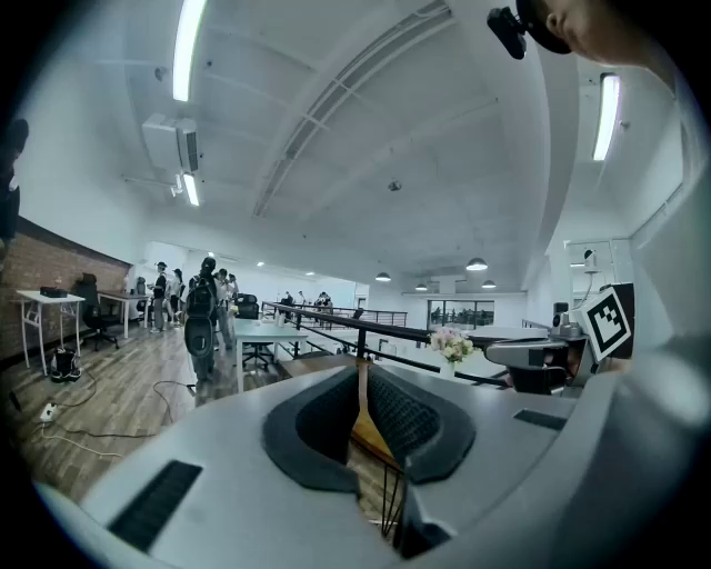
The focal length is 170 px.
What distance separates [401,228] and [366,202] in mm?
1433

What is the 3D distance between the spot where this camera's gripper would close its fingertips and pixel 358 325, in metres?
1.406

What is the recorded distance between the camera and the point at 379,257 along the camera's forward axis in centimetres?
612.3

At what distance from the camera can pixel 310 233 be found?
4.918 meters

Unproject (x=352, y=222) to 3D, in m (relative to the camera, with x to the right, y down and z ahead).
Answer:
(-0.208, -1.699, 4.666)

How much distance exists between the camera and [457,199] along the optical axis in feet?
10.636

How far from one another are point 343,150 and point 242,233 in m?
3.431

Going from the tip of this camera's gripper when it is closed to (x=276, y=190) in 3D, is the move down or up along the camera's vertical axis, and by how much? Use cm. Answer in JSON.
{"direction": "up", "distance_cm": 201.6}

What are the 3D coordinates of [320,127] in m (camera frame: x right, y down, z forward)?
(-0.558, -2.191, 1.850)

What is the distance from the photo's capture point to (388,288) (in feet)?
20.105

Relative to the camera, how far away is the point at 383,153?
244.8 cm

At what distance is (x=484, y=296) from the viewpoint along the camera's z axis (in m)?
5.402

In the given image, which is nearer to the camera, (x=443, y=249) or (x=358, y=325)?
(x=358, y=325)

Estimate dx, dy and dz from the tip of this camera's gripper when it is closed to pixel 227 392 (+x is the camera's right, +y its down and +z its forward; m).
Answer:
(-1.563, 1.248, 1.346)

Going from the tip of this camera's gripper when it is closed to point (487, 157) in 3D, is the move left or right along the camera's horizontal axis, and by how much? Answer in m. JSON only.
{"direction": "right", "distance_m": 2.142}

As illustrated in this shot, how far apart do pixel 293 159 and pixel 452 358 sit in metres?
3.302

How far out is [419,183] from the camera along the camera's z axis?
302.1 centimetres

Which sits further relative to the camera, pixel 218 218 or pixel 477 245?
pixel 477 245

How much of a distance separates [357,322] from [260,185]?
3537 millimetres

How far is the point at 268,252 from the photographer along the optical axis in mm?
4399

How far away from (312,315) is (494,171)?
12.972 ft

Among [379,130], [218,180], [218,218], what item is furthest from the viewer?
[218,218]

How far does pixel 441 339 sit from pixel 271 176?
11.867 ft

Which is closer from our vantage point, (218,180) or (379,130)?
(379,130)

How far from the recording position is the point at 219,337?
275.7 cm

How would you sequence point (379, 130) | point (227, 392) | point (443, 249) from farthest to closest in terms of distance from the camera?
point (443, 249)
point (379, 130)
point (227, 392)

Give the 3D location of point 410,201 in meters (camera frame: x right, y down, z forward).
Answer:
(1.162, -1.853, 3.582)
